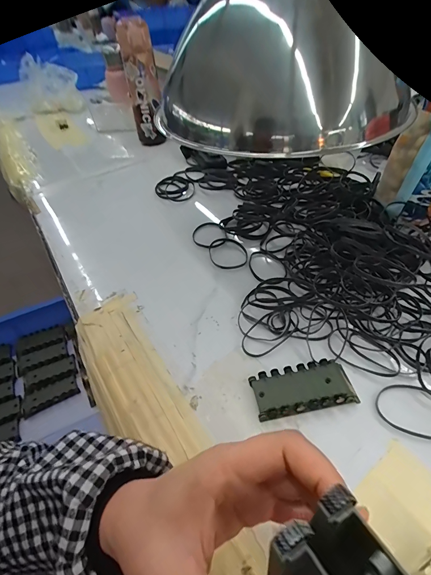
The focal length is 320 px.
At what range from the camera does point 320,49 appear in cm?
30.9

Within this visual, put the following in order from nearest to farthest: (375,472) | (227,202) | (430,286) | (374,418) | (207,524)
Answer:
(207,524) < (375,472) < (374,418) < (430,286) < (227,202)

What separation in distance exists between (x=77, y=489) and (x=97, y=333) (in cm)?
22.4

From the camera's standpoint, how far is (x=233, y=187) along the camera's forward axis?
1.972ft

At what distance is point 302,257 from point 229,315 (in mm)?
136

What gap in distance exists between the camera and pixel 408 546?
22.9cm

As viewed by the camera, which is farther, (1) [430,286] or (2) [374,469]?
(1) [430,286]

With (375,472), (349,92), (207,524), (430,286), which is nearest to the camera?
(207,524)

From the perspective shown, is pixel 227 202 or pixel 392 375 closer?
pixel 392 375

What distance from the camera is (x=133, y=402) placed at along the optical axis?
0.316 metres

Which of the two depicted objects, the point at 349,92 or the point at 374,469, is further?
the point at 349,92

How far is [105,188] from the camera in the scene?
610mm

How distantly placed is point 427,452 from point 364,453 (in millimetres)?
52

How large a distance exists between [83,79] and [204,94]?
48.38 inches

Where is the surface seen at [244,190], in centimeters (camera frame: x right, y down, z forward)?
(5.4, -18.1, 60.0)

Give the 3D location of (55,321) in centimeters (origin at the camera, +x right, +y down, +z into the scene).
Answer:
(-34.4, 7.4, 69.2)

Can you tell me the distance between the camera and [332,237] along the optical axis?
1.504 feet

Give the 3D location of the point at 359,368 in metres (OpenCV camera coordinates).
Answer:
(0.148, 0.083, 0.330)

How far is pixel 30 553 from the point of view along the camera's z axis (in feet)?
0.707

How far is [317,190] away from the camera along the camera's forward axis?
0.562 meters

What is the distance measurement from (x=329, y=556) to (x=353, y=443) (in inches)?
6.30

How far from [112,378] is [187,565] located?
0.212m

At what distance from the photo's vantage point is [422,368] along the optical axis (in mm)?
318
